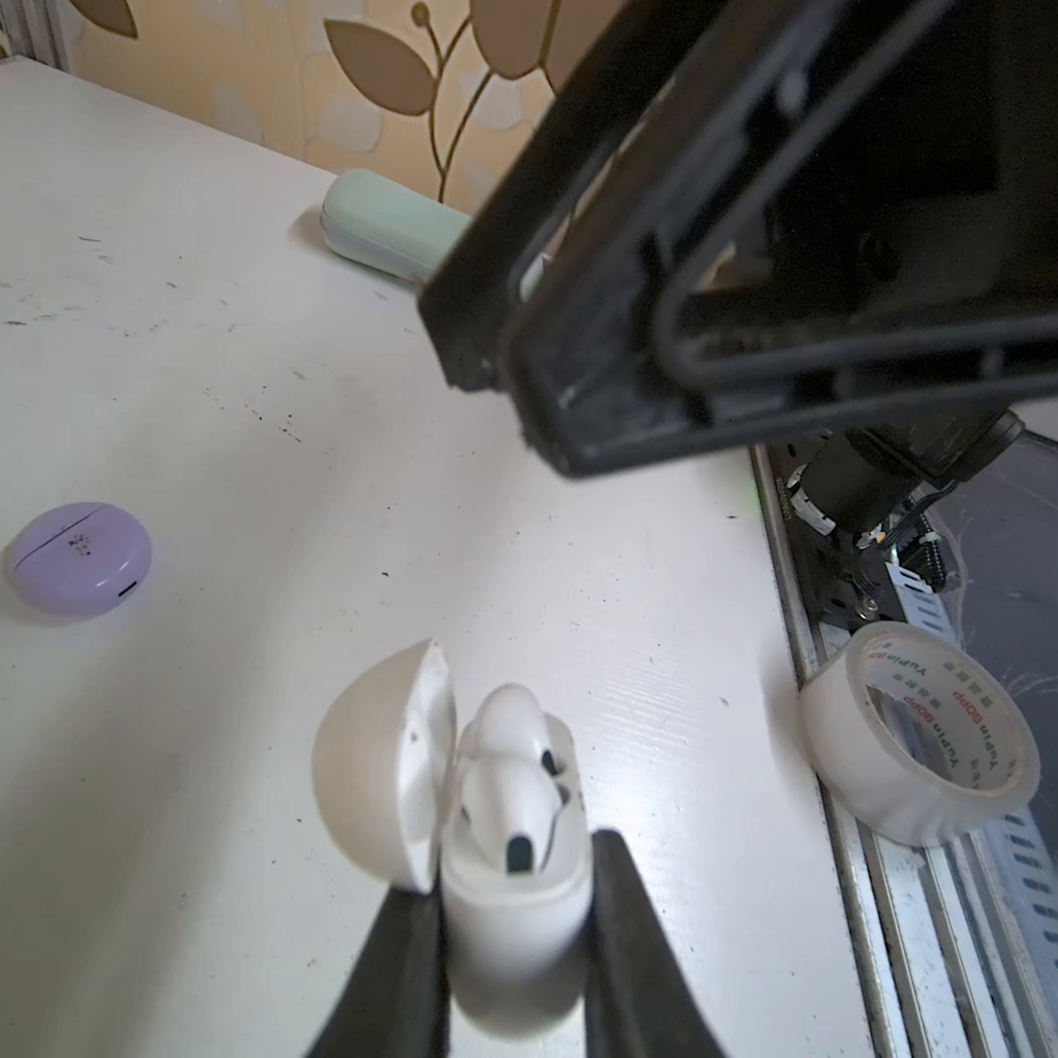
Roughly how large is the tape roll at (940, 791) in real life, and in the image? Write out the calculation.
Actual size ≈ 10.4 cm
Edge pixels: (851, 813), (985, 672)
Size in pixels = √((985 - 851)² + (813 - 672)²) = 195 px
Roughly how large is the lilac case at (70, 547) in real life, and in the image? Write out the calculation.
Actual size ≈ 4.9 cm
Edge pixels: (42, 515), (118, 603)
Size in pixels = √((118 - 42)² + (603 - 515)²) = 116 px
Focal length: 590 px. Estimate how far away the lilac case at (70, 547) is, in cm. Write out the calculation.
Depth = focal length × actual size / size in pixels = 590 × 4.9 / 116 = 24.9 cm
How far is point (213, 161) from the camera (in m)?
0.517
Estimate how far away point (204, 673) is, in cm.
25.1
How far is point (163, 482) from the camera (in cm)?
30.2
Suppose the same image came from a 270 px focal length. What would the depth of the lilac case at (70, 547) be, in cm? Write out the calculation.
Depth = focal length × actual size / size in pixels = 270 × 4.9 / 116 = 11.4 cm
